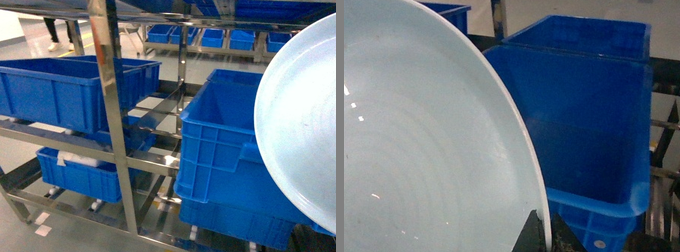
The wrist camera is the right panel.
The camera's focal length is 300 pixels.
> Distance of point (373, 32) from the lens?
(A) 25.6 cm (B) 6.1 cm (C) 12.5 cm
C
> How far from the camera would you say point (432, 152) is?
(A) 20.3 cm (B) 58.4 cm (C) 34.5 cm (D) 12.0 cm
D
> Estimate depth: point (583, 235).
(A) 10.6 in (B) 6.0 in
A
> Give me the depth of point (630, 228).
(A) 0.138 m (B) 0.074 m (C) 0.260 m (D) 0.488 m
C
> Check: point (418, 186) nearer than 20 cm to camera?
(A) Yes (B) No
A
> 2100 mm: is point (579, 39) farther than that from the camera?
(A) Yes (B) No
B
